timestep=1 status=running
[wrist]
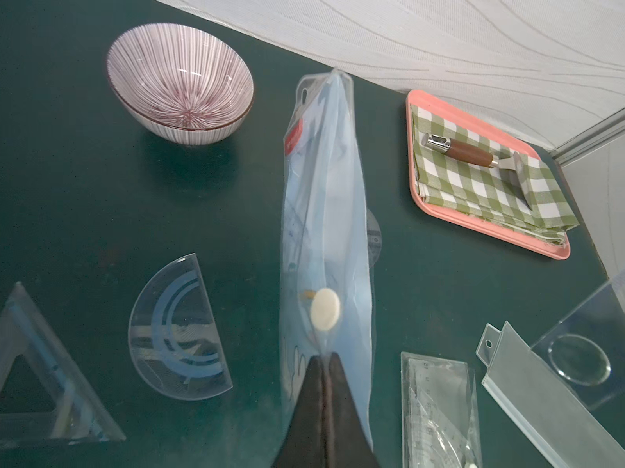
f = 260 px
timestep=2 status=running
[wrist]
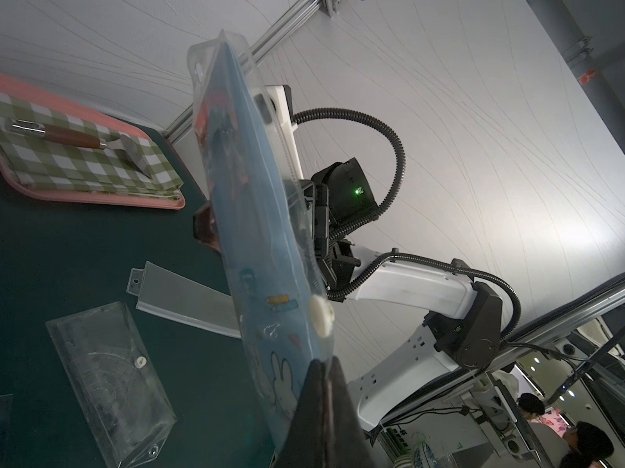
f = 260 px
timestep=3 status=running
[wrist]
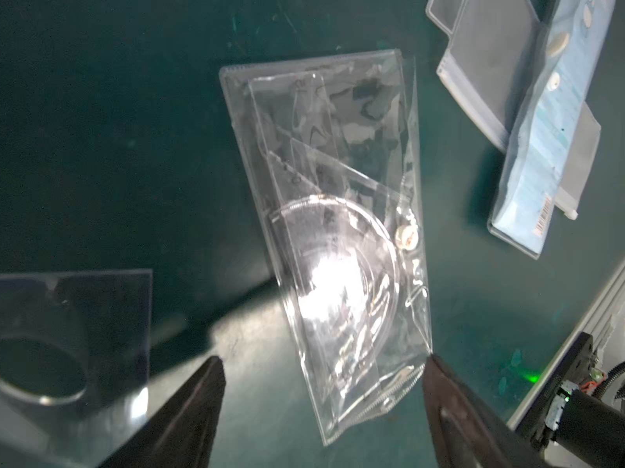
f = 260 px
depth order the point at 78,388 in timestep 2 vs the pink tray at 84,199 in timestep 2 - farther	The pink tray at 84,199 in timestep 2
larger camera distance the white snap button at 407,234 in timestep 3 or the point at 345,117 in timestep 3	The white snap button at 407,234 in timestep 3
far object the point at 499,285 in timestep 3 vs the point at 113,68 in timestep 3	The point at 499,285 in timestep 3
